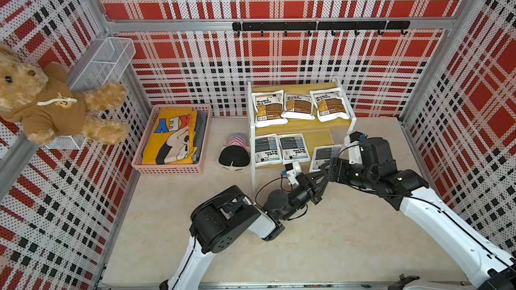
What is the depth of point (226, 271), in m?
0.828
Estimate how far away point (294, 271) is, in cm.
82.2
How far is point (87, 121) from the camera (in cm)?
62.3
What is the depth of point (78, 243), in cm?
79.6
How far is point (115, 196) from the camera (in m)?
0.984
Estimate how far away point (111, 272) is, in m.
0.835
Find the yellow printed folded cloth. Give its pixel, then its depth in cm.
(171, 140), 106.3 cm
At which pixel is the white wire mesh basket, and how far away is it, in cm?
(109, 62), 79.3 cm
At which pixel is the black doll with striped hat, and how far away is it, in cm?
(235, 156), 99.9 cm
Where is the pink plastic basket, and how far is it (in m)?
(172, 140), 1.063 m
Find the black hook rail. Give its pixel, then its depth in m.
(331, 26), 0.928 m
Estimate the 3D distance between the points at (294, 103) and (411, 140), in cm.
73.1
